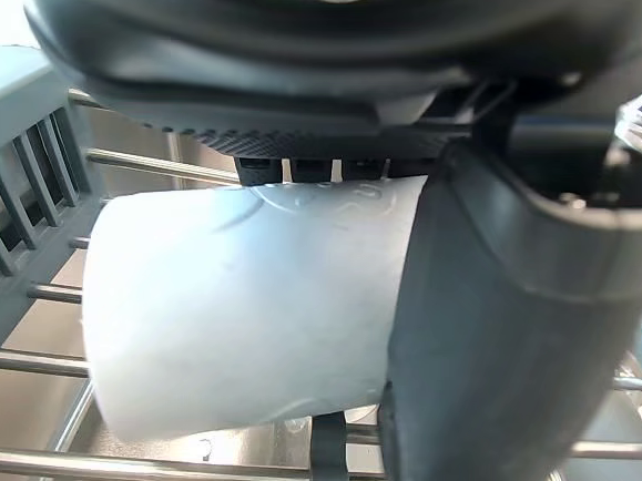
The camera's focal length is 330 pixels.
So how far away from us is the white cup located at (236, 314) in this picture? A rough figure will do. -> approx. 3 inches
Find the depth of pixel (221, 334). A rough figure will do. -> approx. 3 inches
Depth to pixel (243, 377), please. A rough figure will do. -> approx. 3 inches
